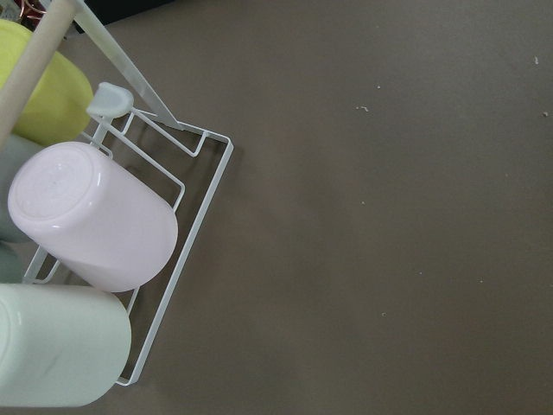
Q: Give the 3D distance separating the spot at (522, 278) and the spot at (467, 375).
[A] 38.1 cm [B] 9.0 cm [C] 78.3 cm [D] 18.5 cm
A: B
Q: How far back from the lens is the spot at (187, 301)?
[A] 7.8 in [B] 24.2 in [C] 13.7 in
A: C
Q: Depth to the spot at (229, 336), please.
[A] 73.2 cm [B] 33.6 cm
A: B
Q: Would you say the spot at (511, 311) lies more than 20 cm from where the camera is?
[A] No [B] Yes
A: B
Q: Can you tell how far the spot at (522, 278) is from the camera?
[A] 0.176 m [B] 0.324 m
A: B
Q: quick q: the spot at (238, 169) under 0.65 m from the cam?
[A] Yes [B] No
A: A
